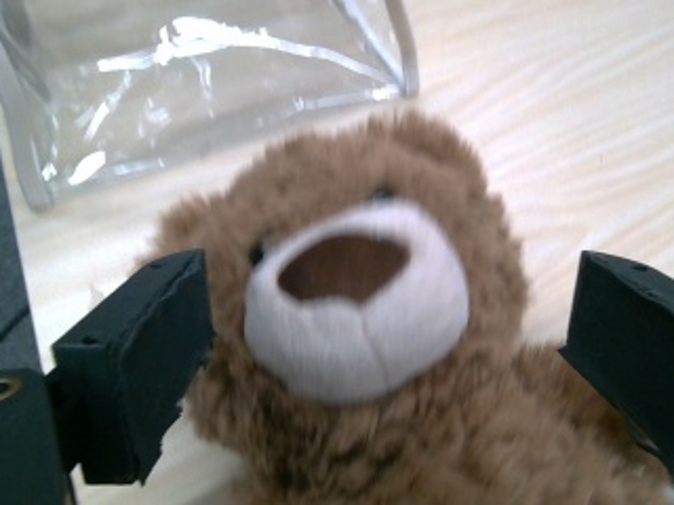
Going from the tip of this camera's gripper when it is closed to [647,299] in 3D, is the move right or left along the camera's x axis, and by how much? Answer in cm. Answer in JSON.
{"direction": "right", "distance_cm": 3.9}

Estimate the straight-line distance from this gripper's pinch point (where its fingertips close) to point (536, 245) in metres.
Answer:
0.19

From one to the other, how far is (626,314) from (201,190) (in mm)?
239

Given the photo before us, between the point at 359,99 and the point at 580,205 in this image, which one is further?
the point at 359,99

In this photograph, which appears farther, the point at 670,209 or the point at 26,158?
the point at 670,209

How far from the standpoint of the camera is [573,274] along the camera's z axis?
0.26 m

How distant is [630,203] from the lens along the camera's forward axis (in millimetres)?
286

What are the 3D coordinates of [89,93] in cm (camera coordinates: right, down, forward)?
(-16.3, -10.5, 30.2)

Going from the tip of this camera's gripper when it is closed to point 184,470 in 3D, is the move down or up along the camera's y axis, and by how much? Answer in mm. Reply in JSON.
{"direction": "down", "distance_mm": 91}

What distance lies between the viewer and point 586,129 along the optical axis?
12.37 inches

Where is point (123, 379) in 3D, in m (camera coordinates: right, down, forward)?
(-0.030, 0.018, 0.065)

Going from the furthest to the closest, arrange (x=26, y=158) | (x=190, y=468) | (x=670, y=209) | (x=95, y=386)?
(x=670, y=209) > (x=26, y=158) > (x=190, y=468) > (x=95, y=386)

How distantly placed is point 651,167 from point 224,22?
1.059ft

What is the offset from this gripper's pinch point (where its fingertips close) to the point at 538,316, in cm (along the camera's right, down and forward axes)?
(9.7, 2.9, 13.4)

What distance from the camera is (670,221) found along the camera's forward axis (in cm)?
28.1

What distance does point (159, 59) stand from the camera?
0.32m

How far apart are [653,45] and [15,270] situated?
1.07m

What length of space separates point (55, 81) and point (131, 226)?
13.1 centimetres

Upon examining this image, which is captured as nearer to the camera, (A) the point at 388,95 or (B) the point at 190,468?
(B) the point at 190,468

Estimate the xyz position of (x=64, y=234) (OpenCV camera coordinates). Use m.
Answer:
(-0.151, -0.010, 0.255)

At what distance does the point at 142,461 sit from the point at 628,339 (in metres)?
0.08

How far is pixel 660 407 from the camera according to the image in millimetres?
73

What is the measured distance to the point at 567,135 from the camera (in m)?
0.31

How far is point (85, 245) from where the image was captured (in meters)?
0.25

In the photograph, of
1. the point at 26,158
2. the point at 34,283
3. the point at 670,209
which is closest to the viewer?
the point at 34,283

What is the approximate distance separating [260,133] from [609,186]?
0.754 ft

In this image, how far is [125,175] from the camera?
0.27m
